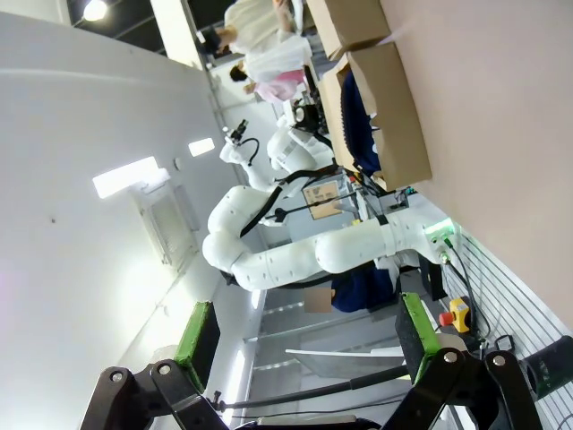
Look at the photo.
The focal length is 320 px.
| the spot at (299, 306) or the spot at (132, 296) farther away | the spot at (299, 306) |
| distance from camera to the spot at (495, 92) | 0.25 m |
| foreground pick, the spot at (55, 24) vs the spot at (438, 382) | the spot at (438, 382) |
| the spot at (521, 305) vs the spot at (82, 59) nearer | the spot at (521, 305) |
| measured distance the spot at (299, 306) to the spot at (55, 24) | 4.30 m |
| true distance the spot at (495, 92) to the spot at (521, 305) | 0.48 m |
